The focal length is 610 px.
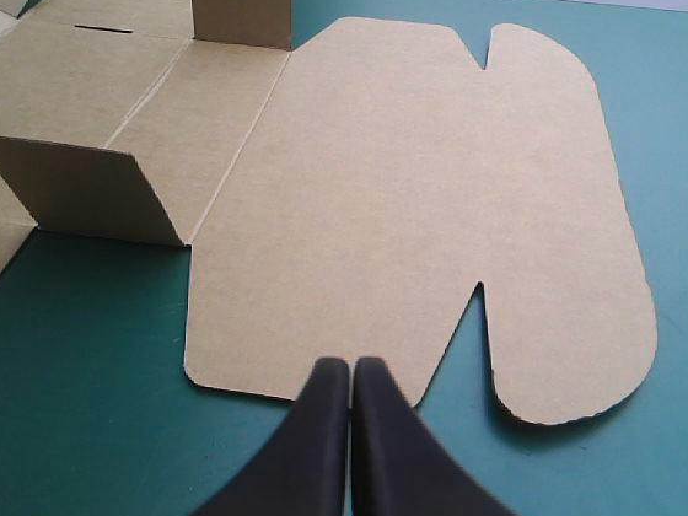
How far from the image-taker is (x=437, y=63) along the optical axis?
55.5 centimetres

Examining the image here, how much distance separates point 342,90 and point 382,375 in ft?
1.43

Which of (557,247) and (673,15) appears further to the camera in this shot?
(673,15)

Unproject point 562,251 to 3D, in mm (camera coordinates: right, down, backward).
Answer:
(139, -4, -388)

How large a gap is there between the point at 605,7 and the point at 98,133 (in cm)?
54.9

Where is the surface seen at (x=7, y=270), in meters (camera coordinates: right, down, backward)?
(-0.193, 0.007, -0.352)

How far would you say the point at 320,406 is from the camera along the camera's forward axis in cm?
9.7

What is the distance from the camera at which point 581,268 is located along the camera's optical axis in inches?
14.88

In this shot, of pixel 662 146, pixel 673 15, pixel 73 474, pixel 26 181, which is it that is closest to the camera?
pixel 73 474

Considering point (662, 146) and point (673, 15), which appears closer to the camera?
point (662, 146)

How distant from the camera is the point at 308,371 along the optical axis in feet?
1.03

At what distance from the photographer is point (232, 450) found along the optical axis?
283 millimetres

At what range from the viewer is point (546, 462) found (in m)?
0.29

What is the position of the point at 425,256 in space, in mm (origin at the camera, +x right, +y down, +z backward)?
(51, -1, -378)

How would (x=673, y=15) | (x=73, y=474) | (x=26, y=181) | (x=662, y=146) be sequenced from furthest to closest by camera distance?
(x=673, y=15)
(x=662, y=146)
(x=26, y=181)
(x=73, y=474)

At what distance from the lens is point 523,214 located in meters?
0.41

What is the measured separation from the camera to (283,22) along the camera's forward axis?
21.12 inches

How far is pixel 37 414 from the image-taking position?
0.953 ft

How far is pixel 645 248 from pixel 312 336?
22.7 centimetres

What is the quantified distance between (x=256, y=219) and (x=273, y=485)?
0.33 meters

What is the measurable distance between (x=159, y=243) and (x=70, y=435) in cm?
12.7

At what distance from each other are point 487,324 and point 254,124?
0.24 m

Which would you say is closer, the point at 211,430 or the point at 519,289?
the point at 211,430
